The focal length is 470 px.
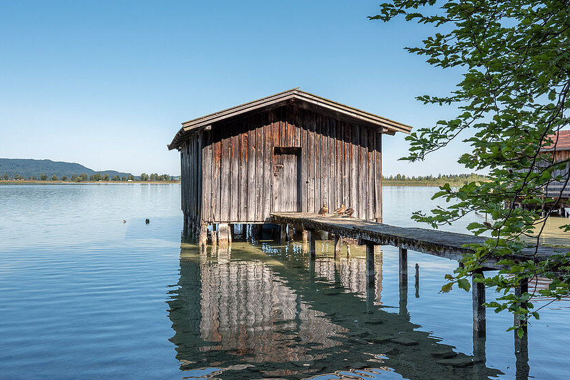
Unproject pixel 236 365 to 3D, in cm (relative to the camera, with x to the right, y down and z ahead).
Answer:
(-67, 242, 662)

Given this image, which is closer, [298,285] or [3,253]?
[298,285]

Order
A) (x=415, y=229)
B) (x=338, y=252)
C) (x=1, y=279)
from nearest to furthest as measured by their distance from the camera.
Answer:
(x=415, y=229) < (x=1, y=279) < (x=338, y=252)

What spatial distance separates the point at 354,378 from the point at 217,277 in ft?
24.6

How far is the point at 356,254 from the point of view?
17.5m

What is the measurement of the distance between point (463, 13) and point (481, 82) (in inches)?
27.3

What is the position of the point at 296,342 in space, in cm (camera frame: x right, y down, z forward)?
(18, 244, 764)

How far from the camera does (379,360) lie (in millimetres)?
6813

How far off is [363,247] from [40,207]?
109 feet

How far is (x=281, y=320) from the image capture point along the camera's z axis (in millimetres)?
8934

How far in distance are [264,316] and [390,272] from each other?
20.1 ft

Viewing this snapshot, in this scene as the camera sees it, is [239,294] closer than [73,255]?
Yes

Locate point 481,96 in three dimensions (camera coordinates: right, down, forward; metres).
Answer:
(1.57, -0.75, 3.68)

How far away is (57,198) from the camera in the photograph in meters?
57.3

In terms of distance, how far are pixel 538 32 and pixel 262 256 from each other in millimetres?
13978

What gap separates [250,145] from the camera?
17274mm

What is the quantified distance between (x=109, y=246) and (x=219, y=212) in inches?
217

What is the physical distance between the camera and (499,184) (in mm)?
3241

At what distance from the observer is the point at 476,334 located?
7.44 meters

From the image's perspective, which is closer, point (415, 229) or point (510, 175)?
point (510, 175)

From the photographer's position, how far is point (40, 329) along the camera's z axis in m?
8.59

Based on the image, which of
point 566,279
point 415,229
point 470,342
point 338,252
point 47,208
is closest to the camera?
point 566,279

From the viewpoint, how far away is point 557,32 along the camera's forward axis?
131 inches
